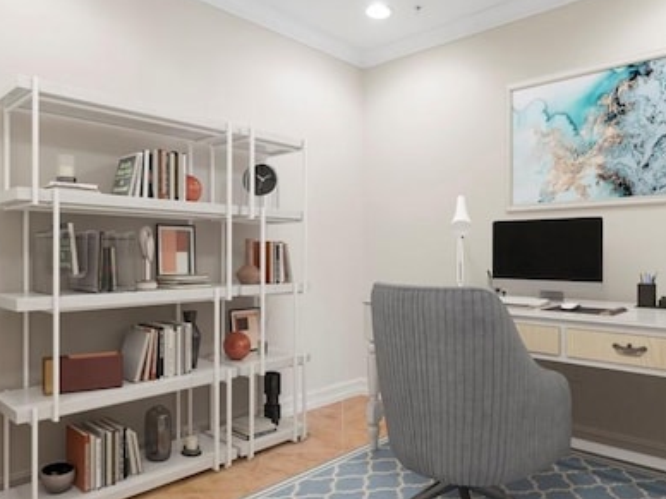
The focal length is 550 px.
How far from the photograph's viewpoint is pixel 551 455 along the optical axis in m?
1.84

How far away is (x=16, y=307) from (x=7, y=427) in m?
0.57

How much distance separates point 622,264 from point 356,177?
6.22 ft

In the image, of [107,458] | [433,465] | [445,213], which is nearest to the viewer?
[433,465]

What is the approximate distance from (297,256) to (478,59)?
65.9 inches

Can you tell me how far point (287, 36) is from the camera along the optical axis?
3.49 metres

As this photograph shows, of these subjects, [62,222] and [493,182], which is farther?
[493,182]

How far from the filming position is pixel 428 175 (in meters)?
3.57

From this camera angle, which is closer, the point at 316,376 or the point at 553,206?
the point at 553,206

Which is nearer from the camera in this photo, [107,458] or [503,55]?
[107,458]

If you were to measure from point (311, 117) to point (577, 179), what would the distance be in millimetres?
1728

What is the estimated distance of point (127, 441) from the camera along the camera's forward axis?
8.03 feet

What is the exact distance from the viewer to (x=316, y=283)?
3.68 metres

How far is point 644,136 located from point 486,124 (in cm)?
93

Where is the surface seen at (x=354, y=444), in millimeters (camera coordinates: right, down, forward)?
(124, 1053, 2956)

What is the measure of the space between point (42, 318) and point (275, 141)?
135 cm

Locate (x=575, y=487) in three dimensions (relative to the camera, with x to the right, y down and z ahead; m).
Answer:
(1.06, 1.04, 2.32)

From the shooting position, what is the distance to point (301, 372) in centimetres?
340

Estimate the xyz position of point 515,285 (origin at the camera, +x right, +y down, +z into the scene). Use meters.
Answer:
(1.03, 0.20, 2.99)

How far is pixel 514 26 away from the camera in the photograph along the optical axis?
313 centimetres

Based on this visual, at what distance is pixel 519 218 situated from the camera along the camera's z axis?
3109mm

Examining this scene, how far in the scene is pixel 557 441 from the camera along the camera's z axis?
1851 mm

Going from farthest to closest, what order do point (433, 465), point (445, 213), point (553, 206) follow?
point (445, 213) > point (553, 206) > point (433, 465)
